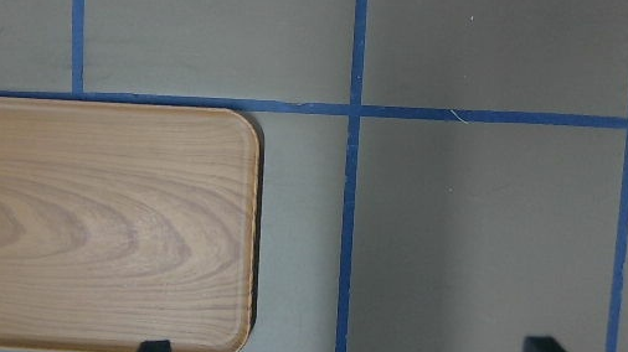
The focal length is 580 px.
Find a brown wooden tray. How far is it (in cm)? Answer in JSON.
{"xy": [73, 226], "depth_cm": 51.2}
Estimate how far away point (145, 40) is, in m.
0.501
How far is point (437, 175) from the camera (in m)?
0.507
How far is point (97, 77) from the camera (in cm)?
50.3
